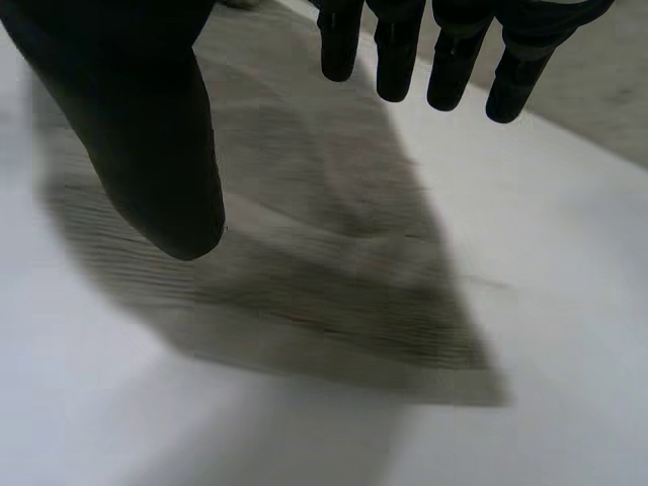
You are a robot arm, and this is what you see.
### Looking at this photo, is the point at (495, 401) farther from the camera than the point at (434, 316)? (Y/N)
N

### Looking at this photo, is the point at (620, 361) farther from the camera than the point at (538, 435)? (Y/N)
Y

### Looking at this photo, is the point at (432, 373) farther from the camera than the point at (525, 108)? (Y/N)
N

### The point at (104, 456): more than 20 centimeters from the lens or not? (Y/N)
N

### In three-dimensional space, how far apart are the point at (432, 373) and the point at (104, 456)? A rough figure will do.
14 centimeters

